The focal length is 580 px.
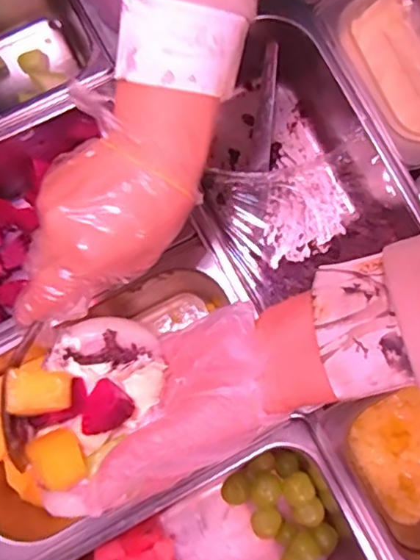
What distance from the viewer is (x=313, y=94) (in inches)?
22.33

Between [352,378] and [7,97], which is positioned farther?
[7,97]

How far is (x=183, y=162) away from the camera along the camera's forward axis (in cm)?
33.2

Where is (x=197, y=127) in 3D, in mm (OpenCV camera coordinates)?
(-6, -89, 331)

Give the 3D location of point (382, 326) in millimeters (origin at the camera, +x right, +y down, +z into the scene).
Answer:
(100, 26, 324)

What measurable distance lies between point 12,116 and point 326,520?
0.45 m

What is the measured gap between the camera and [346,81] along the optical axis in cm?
49.1

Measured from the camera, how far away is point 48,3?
0.60 m

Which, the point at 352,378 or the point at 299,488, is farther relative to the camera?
the point at 299,488

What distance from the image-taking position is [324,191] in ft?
1.91

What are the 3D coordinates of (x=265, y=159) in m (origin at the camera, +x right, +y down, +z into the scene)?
(0.059, -0.124, 0.583)

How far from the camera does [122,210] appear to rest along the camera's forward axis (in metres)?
0.32

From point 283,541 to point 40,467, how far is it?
25.6 centimetres

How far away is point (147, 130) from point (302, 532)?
37.9 cm

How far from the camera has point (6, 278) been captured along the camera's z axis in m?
0.57

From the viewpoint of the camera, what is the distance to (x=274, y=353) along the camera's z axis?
34.8cm

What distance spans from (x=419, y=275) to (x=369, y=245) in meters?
0.20

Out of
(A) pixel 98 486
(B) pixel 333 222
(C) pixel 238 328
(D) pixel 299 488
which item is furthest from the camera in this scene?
(B) pixel 333 222

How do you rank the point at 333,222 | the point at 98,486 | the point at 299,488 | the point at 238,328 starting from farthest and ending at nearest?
the point at 333,222 → the point at 299,488 → the point at 238,328 → the point at 98,486

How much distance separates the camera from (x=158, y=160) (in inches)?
12.92

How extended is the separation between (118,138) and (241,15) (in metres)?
0.10

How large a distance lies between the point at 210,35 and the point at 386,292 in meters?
0.18

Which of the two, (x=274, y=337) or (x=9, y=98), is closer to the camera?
(x=274, y=337)
